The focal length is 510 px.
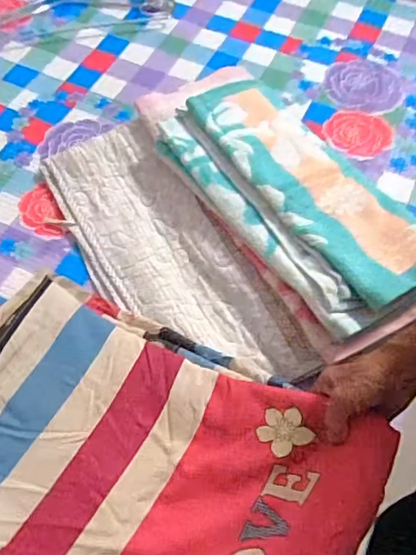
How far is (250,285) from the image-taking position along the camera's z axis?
0.694 m

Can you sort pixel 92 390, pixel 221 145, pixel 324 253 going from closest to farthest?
1. pixel 92 390
2. pixel 324 253
3. pixel 221 145

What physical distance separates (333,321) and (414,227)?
16.5 centimetres

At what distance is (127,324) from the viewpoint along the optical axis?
2.146 ft

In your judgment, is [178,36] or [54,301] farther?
[178,36]

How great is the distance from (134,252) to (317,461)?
0.366 meters

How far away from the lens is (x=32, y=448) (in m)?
0.534

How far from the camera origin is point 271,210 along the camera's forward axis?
2.316ft

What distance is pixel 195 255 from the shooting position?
73.8 cm

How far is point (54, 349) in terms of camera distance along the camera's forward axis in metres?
0.604

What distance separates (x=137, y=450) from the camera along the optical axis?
0.549m

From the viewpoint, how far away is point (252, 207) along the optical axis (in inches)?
28.24

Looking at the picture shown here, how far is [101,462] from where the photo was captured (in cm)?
54.0

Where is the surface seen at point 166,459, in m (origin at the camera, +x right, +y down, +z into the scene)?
(-0.048, 0.205, 0.551)

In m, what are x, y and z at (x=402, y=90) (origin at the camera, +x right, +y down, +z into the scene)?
(0.329, -0.320, 1.041)

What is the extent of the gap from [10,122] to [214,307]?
1.601 feet

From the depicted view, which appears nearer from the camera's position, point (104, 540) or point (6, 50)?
point (104, 540)

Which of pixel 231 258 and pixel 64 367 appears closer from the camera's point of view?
pixel 64 367

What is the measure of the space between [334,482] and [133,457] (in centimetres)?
20.8

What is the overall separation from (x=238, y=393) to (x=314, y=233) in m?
0.225

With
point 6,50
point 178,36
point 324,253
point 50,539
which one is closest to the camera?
point 50,539

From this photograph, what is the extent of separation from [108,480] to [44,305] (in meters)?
0.232

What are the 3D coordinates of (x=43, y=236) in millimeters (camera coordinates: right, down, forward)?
(-249, -58, 743)
